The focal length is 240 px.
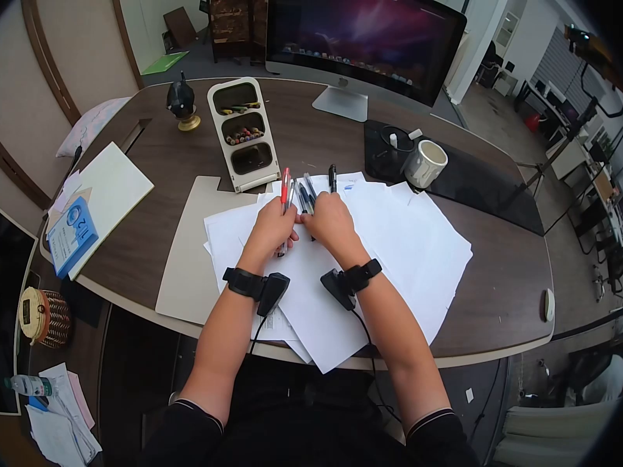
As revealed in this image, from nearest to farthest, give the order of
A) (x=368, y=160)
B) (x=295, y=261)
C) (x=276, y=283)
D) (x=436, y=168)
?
(x=276, y=283)
(x=295, y=261)
(x=436, y=168)
(x=368, y=160)

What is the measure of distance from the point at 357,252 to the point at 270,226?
0.446 feet

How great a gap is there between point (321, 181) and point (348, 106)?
1.144ft

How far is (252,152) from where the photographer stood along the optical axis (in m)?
0.53

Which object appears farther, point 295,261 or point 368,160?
point 368,160

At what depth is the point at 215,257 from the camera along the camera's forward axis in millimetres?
422

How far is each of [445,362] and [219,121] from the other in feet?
2.40

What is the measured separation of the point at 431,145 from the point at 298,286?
46.2cm

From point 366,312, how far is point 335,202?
0.601ft

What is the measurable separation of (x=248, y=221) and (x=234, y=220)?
0.03 m

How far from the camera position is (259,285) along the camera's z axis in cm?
35.4

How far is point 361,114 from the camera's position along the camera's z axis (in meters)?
0.67

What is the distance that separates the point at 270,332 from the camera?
378 mm

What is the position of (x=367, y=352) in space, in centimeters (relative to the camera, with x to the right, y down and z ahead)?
(10.4, 21.3, 38.4)

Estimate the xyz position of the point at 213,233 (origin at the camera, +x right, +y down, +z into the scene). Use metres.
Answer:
(-0.190, -0.001, 0.438)

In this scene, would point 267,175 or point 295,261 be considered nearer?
point 295,261

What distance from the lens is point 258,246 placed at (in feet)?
1.13

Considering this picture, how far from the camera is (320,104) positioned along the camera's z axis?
67.0 cm

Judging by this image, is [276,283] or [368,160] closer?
[276,283]

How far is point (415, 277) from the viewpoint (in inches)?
17.40

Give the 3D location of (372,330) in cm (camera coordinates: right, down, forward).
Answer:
(9.2, 14.2, 32.6)

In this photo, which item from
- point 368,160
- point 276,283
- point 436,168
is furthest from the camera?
point 368,160

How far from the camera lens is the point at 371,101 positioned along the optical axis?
2.344 ft
